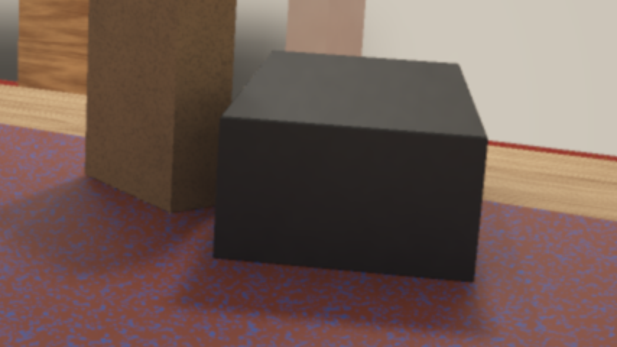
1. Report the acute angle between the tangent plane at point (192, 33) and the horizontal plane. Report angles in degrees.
90
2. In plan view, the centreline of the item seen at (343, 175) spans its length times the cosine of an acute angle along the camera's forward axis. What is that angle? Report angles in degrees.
3
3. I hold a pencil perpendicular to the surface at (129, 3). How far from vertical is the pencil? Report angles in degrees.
90
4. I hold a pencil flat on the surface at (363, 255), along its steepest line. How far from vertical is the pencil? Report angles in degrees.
0
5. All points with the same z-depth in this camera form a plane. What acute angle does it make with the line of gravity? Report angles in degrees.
14
